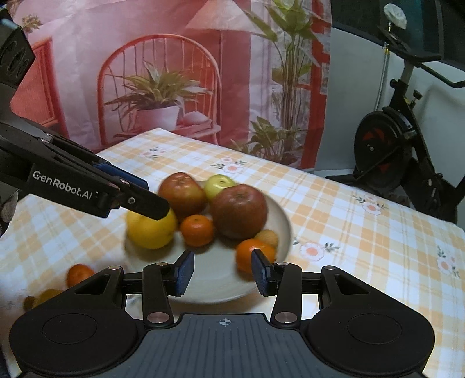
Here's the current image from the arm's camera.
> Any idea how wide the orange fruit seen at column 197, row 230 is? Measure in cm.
3.7
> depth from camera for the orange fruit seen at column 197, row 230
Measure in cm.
23.5
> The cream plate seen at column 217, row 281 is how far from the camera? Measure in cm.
21.2
